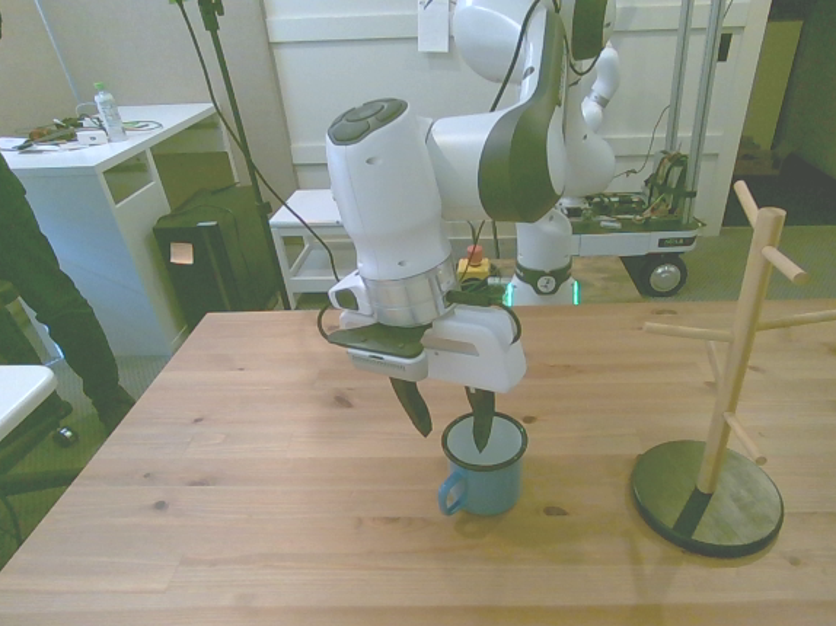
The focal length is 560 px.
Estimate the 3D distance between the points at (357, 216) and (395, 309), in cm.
8.9
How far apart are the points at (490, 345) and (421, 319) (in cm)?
6.6
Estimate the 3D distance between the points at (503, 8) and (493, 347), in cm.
35.3
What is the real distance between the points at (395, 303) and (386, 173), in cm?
11.4
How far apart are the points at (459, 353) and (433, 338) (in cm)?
3.1
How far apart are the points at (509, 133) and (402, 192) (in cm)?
10.5
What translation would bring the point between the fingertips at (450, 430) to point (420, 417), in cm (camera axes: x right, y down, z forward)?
-3.6, -1.3, 1.4
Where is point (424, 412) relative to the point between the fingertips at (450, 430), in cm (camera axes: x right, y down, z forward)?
-3.1, -1.8, 2.0
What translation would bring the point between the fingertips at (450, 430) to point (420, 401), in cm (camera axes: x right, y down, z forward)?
-3.5, -3.2, 0.9
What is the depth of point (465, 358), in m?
0.528
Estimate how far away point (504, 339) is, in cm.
50.4
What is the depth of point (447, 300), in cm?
51.2
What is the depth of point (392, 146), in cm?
43.1
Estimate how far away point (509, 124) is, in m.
0.472
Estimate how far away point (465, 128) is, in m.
0.491
